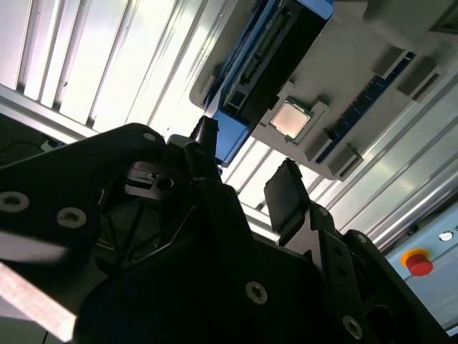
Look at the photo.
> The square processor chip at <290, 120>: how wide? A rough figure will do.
0.03 metres
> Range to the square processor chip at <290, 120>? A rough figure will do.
0.31 metres
